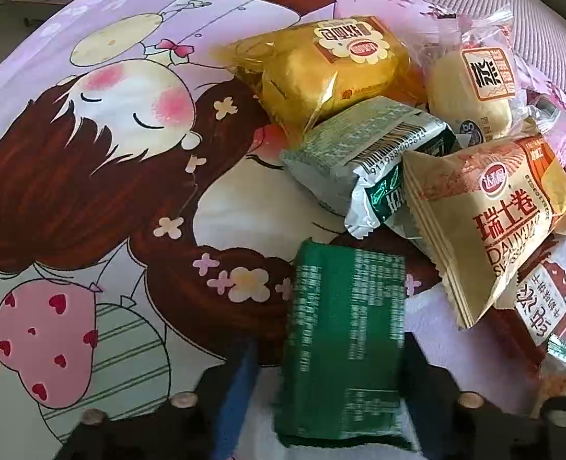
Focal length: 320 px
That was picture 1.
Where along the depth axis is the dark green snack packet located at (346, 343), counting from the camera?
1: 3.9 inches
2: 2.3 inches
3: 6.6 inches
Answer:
1: 3.9 inches
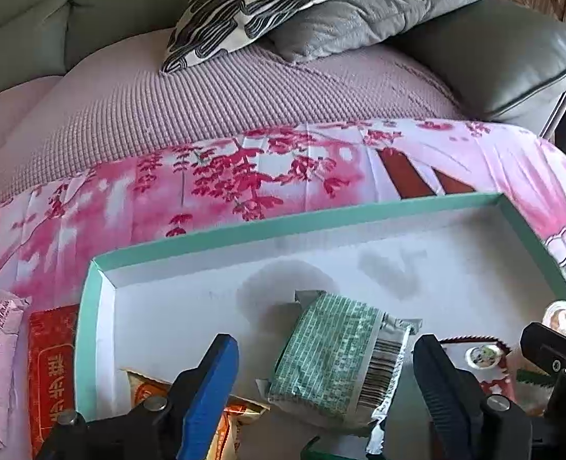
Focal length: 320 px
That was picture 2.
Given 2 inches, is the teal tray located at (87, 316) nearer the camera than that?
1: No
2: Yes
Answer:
1: No
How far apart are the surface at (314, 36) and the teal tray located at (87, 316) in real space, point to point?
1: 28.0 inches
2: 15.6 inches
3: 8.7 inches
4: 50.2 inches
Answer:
2: 15.6 inches
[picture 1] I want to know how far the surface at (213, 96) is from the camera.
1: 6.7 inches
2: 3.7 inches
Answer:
1: 6.7 inches
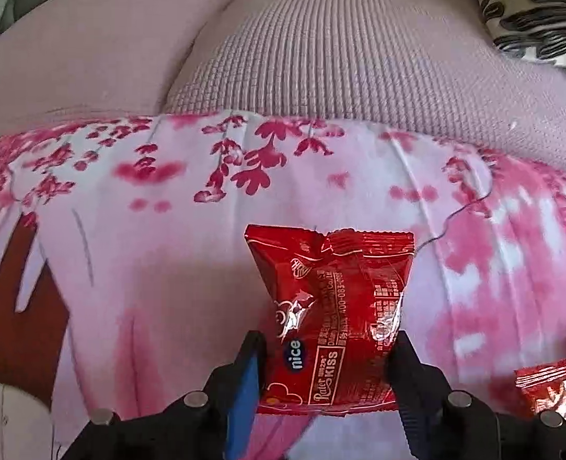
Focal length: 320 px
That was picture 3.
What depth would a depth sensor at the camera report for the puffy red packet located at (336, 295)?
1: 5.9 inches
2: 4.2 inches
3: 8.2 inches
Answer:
2: 4.2 inches
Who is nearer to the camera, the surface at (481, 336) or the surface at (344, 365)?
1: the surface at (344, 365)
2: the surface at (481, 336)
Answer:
1: the surface at (344, 365)
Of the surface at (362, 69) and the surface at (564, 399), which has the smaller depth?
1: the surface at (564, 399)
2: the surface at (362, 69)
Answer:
1: the surface at (564, 399)
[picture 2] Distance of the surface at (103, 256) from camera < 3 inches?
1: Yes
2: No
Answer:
2: No
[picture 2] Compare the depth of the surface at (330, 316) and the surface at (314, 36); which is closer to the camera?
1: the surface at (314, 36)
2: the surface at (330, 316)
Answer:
2: the surface at (330, 316)
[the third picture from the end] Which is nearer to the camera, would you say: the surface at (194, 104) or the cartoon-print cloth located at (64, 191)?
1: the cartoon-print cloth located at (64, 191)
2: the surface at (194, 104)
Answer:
1: the cartoon-print cloth located at (64, 191)
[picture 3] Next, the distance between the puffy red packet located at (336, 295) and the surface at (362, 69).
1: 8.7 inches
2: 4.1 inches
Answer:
1: 8.7 inches
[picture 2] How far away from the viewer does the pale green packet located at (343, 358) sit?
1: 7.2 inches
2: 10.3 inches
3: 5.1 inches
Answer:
3: 5.1 inches
